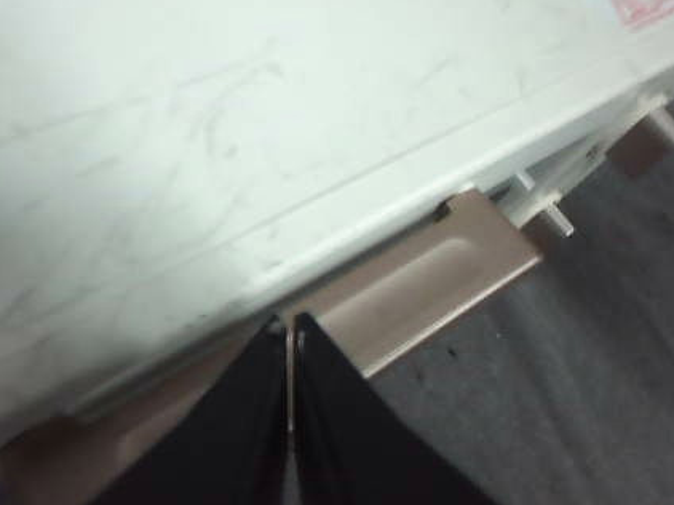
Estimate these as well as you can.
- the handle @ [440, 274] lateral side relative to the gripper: Right
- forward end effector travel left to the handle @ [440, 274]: 4.5 centimetres
